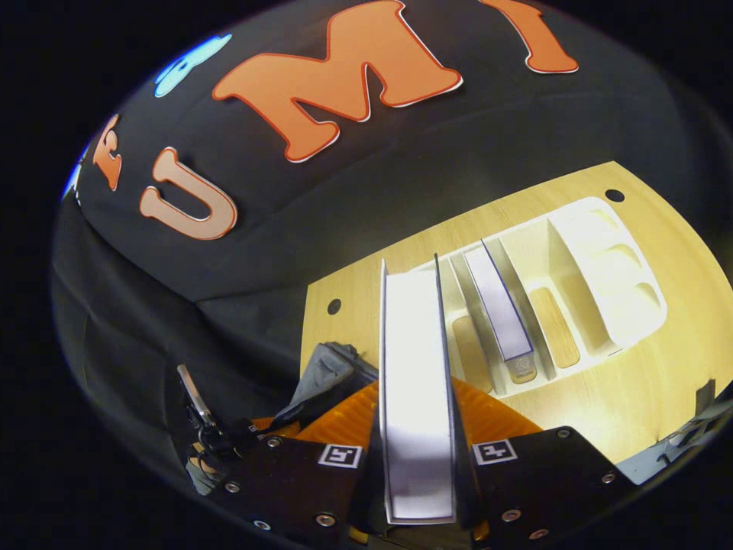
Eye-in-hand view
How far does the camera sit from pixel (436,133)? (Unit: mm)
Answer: Around 382 mm
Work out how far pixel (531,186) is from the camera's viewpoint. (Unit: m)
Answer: Around 0.510 m
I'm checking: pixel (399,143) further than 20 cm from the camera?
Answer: Yes
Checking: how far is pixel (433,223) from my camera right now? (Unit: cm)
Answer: Around 63.8 cm
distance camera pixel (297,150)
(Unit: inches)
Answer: Around 15.9 in
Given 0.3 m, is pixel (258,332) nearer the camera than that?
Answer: No
